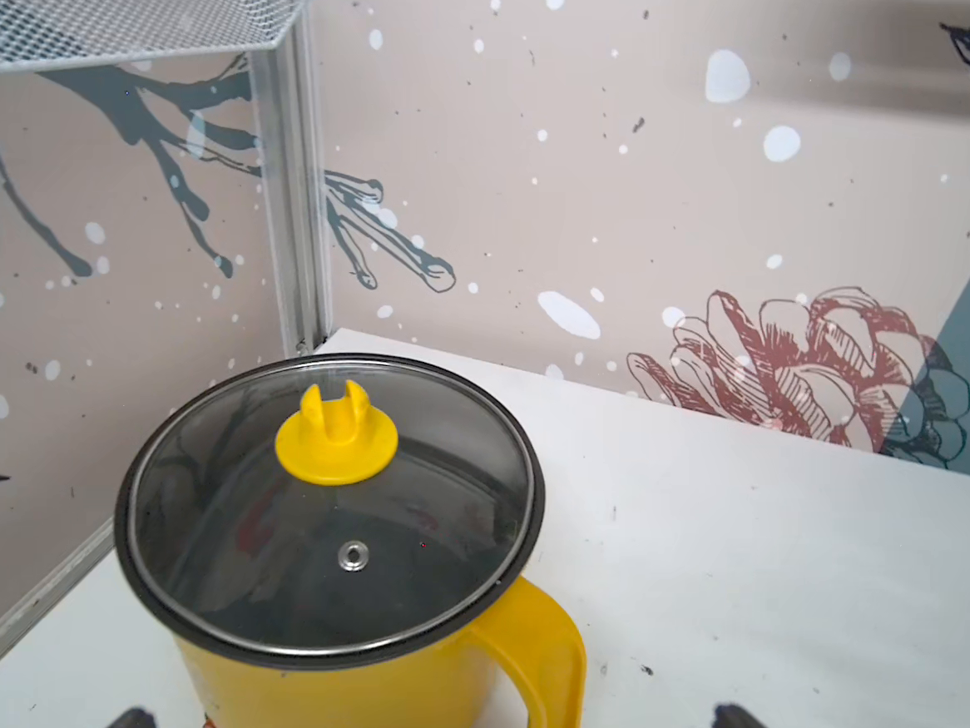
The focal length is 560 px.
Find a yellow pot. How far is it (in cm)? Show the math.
Position in the image: (324, 541)
Edge pixels: (118, 542), (560, 607)
Size in pixels = sqrt((560 - 118)^2 + (607 - 542)^2) = 447 px
True size ≈ 16.0 cm
Distance from the camera = focal length * true size / size in pixels = 560 * 16.0 / 447 = 20.0 cm
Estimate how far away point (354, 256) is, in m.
0.572
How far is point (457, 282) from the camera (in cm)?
55.0
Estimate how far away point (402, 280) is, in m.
0.568
